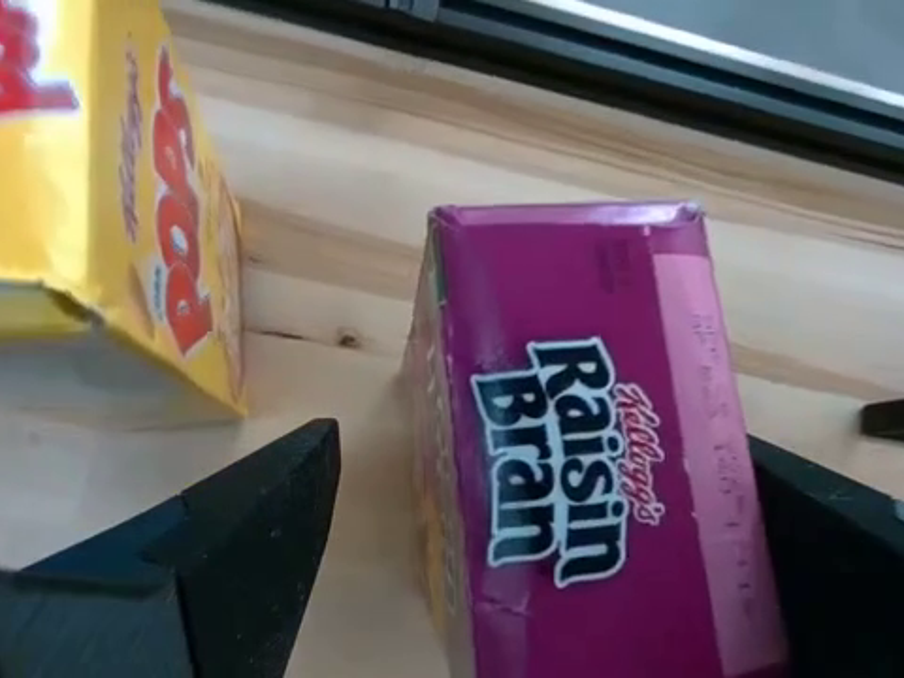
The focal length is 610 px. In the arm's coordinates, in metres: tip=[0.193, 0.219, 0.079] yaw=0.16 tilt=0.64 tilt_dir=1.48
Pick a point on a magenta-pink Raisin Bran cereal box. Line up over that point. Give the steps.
Magenta-pink Raisin Bran cereal box: pixel (594, 434)
Spot straight below the gripper: (523, 450)
Error right in the image ≈ 0.000 m
Error up in the image ≈ -0.002 m
Image right, in the arm's axes = (cos(yaw), sin(yaw)) = (cos(0.16), sin(0.16)) = (0.987, 0.159)
Image up, in the arm's axes = (-sin(yaw), cos(yaw)) = (-0.159, 0.987)
Move = error right · image right + error up · image up = 0.000 · (0.987, 0.159) + (-0.002) · (-0.159, 0.987) = (0.000, -0.002) m
Target = tip + move = (0.193, 0.219) + (0.000, -0.002) = (0.193, 0.217) m
Distance to move = √(0.000² + (-0.002)²) = 0.002 m
Lined up before moving (within 0.02 m)? 0.002 < 0.02, so yes
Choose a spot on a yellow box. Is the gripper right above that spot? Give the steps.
Yellow box: pixel (49, 170)
Spot straight below the gripper: (523, 450)
Error right in the image ≈ -0.068 m
Error up in the image ≈ 0.030 m
Image right, in the arm's axes = (cos(yaw), sin(yaw)) = (cos(0.16), sin(0.16)) = (0.987, 0.159)
Image up, in the arm's axes = (-sin(yaw), cos(yaw)) = (-0.159, 0.987)
Move = error right · image right + error up · image up = -0.068 · (0.987, 0.159) + 0.030 · (-0.159, 0.987) = (-0.072, 0.019) m
Target = tip + move = (0.193, 0.219) + (-0.072, 0.019) = (0.121, 0.238) m
Distance to move = √((-0.072)² + 0.019²) = 0.074 m
Lined up (within 0.02 m)? 0.074 ≥ 0.02, so no
